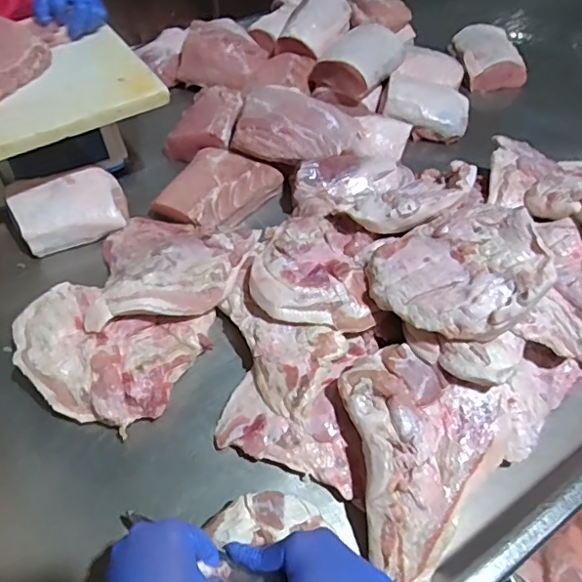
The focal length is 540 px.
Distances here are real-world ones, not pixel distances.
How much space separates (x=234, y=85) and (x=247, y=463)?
0.741m

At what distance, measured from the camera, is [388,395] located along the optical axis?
0.593m

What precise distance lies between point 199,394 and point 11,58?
0.537 m

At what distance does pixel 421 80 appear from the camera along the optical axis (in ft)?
3.454

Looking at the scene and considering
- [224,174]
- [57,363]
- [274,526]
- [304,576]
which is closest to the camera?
[304,576]

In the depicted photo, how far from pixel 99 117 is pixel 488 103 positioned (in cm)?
79.5

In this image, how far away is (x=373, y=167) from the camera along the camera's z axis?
0.856 meters

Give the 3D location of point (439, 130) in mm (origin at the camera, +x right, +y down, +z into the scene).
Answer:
(275, -297, 1000)

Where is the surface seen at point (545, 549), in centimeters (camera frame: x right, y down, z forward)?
(40.2, 40.8, 85.6)

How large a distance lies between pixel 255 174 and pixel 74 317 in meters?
0.363

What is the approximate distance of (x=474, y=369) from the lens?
23.31 inches

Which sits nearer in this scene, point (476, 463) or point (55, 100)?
point (476, 463)

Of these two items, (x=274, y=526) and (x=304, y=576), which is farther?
(x=274, y=526)

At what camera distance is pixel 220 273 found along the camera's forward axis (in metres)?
0.704

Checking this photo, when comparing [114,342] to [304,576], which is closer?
[304,576]

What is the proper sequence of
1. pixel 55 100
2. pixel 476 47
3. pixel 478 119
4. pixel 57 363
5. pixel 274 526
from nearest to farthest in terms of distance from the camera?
pixel 274 526 < pixel 57 363 < pixel 55 100 < pixel 478 119 < pixel 476 47

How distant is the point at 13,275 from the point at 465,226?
635mm

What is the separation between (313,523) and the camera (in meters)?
0.556

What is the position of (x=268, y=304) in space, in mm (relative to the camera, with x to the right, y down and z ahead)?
(-29, 16, 673)

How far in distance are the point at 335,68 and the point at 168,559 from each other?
2.827ft

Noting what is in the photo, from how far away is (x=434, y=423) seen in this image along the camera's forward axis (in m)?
0.591

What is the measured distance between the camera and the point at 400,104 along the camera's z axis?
1005 millimetres

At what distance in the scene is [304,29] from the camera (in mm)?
1061
